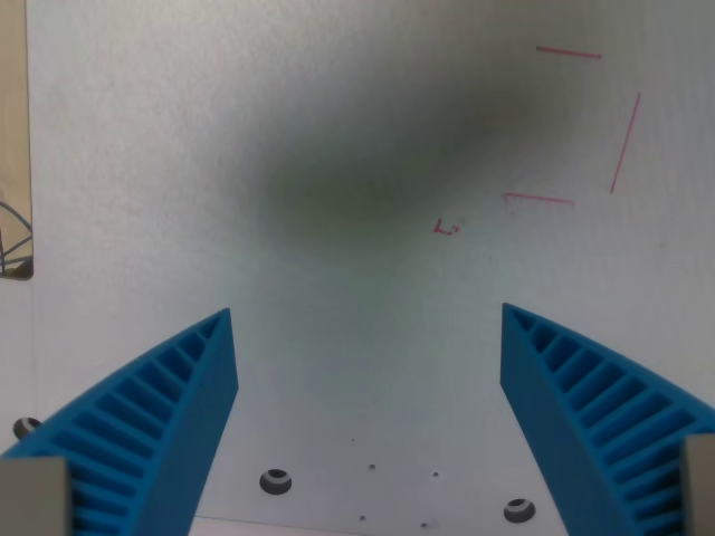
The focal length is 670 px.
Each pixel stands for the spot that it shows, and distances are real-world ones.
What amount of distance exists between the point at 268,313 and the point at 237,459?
95 millimetres

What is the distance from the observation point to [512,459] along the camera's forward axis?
384 millimetres

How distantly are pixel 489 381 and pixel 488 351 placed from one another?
0.062 feet

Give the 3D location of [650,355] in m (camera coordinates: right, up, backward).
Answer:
(0.152, -0.042, -0.358)

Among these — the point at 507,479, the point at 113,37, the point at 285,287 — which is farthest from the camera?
the point at 507,479

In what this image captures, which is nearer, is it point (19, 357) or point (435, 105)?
point (435, 105)

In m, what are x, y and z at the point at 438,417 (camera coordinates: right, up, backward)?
(0.043, -0.078, -0.372)

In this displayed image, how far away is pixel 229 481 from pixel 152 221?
159 mm

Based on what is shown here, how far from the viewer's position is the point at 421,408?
0.370 metres

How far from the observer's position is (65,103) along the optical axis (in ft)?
0.982

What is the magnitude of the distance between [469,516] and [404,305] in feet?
0.474

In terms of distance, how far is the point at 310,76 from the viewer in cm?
29.5

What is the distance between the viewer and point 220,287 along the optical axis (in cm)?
33.8

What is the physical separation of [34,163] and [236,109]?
9.7cm

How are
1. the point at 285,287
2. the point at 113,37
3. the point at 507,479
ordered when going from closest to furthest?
the point at 113,37
the point at 285,287
the point at 507,479

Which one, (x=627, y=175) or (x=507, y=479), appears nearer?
(x=627, y=175)

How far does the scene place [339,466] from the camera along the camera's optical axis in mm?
385

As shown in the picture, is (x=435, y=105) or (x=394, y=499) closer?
(x=435, y=105)

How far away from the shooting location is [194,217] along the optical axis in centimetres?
32.2

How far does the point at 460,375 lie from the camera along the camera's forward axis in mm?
362

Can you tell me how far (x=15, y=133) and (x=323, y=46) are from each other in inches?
5.65

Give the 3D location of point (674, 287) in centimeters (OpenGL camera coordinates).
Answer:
(15.7, -0.6, -34.2)

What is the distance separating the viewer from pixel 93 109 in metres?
0.301
